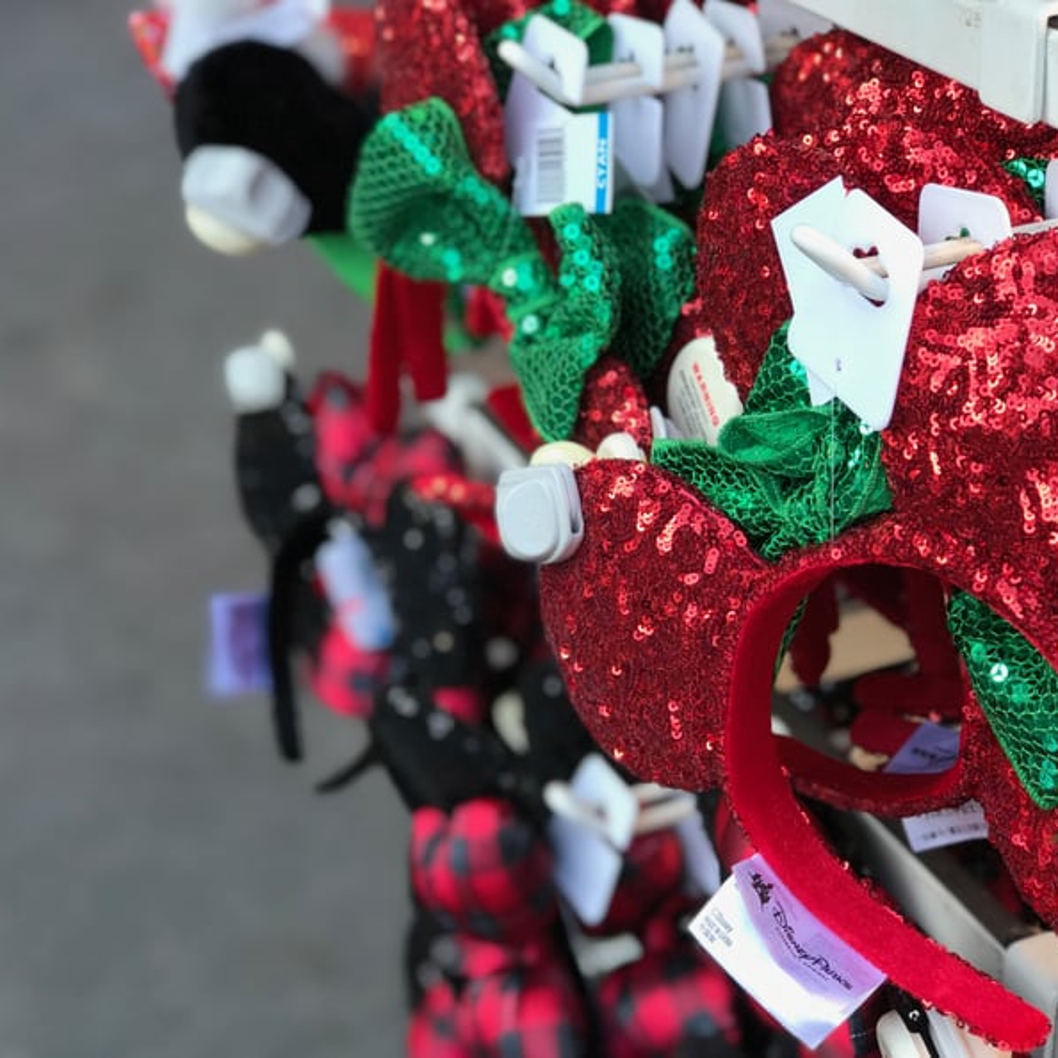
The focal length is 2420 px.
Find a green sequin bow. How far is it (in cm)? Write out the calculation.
Position in the image: (510, 262)
Opposite edges: (360, 155), (663, 344)
Size in pixels = √((663 - 360)² + (344 - 155)²) = 357 px
Actual size ≈ 12.2 cm
Distance = focal length × actual size / size in pixels = 2420 × 12.2 / 357 = 82.7 cm
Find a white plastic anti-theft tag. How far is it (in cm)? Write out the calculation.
Position in the image: (841, 310)
Opposite edges: (836, 179), (870, 428)
Size in pixels = √((870 - 836)² + (428 - 179)²) = 251 px
Actual size ≈ 6.6 cm
Distance = focal length × actual size / size in pixels = 2420 × 6.6 / 251 = 63.6 cm
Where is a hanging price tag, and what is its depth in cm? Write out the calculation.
Position in the image: (782, 953)
Opposite edges: (718, 889), (848, 1016)
Size in pixels = √((848 - 718)² + (1016 - 889)²) = 182 px
Actual size ≈ 5.2 cm
Distance = focal length × actual size / size in pixels = 2420 × 5.2 / 182 = 69.1 cm
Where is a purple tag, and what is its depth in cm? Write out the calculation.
Position in the image: (237, 645)
Opposite edges: (237, 697), (239, 592)
Size in pixels = √((239 - 237)² + (697 - 592)²) = 105 px
Actual size ≈ 5.3 cm
Distance = focal length × actual size / size in pixels = 2420 × 5.3 / 105 = 122.2 cm
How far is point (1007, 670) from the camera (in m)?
0.63
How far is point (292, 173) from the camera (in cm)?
95.3
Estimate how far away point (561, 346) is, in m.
0.80
